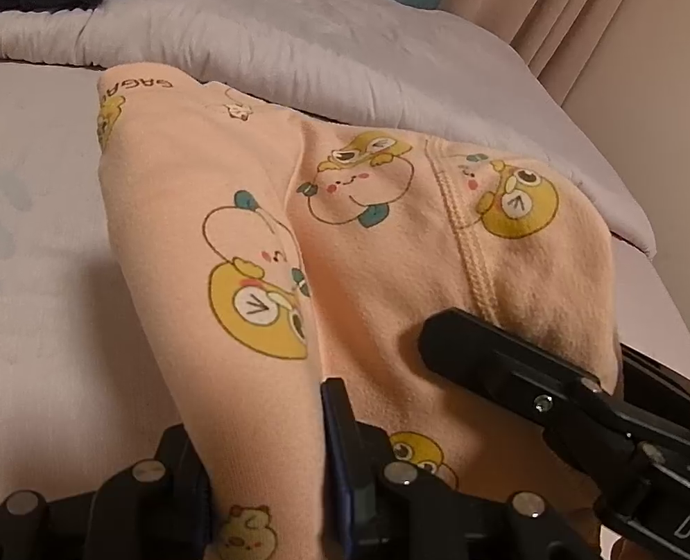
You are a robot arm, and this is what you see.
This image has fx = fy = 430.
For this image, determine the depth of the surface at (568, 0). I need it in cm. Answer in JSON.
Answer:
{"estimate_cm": 108.1}
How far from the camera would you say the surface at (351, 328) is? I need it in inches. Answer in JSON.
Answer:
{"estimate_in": 4.9}
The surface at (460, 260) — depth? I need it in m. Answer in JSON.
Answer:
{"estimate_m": 0.130}
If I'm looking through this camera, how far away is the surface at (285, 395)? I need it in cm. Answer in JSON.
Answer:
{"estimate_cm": 8.7}
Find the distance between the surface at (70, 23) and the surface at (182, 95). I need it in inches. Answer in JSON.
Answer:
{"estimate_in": 15.4}
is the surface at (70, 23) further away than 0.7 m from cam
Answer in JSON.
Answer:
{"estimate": false}
